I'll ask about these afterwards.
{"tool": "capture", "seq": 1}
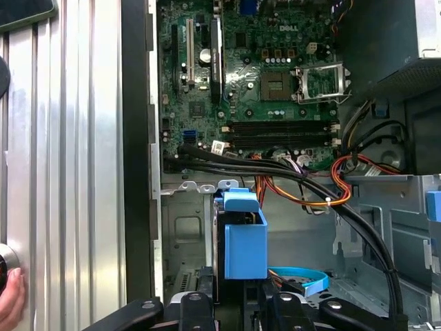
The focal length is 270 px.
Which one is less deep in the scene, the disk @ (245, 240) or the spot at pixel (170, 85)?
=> The disk @ (245, 240).
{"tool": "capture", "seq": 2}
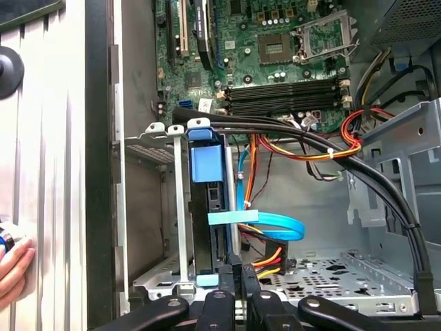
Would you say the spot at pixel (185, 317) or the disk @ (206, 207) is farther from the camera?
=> The disk @ (206, 207).
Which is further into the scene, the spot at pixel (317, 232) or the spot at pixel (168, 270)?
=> The spot at pixel (317, 232).
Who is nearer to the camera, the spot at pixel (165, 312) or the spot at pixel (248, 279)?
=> The spot at pixel (165, 312).
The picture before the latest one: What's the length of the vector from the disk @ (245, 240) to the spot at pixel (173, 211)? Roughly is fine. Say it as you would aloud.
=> Twenty-seven centimetres.
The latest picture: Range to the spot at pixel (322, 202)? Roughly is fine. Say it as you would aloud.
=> Thirty-four centimetres.
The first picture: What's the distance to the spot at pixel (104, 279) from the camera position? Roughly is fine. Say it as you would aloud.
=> Thirty-seven centimetres.
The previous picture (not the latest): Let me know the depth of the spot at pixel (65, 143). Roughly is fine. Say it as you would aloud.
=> Thirty-eight centimetres.
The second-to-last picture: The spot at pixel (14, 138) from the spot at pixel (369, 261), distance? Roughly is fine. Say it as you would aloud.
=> Forty-nine centimetres.
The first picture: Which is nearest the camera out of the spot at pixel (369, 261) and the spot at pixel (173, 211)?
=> The spot at pixel (369, 261).
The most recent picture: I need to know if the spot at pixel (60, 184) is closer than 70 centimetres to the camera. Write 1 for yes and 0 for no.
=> 1
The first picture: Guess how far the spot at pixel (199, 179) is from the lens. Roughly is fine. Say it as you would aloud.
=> Thirty-eight centimetres.
